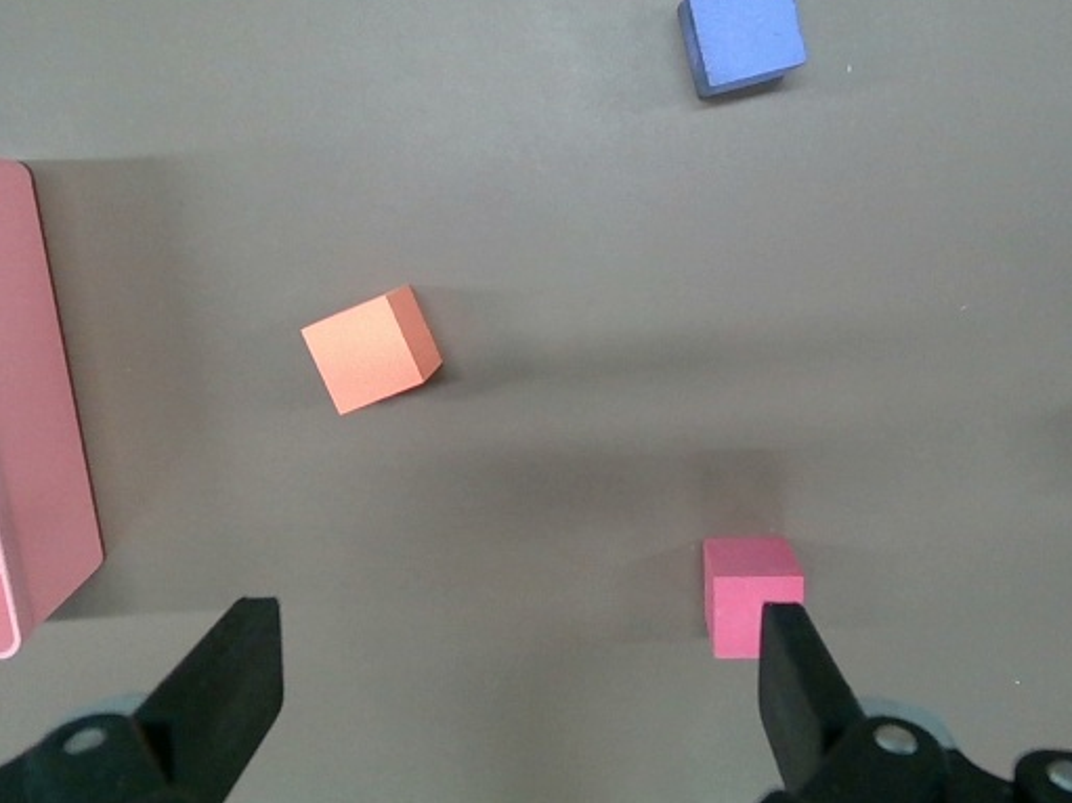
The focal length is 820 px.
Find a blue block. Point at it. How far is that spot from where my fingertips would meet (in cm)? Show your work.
Where the fingertips would meet: at (523, 620), depth ~ 16.4 cm
Blue block: at (739, 19), depth ~ 46.9 cm
Ahead = object depth - fingertip depth = 46.9 - 16.4 = 30.5 cm
Right of the fingertips ~ 10.5 cm
Down from the fingertips ~ -23.2 cm
Total distance = sqrt(ahead**2 + right**2 + down**2) = sqrt(30.5**2 + 10.5**2 + (-23.2)**2) = 39.7 cm
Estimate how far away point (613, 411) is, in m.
0.574
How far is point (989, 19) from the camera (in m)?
0.519
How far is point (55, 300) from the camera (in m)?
0.575
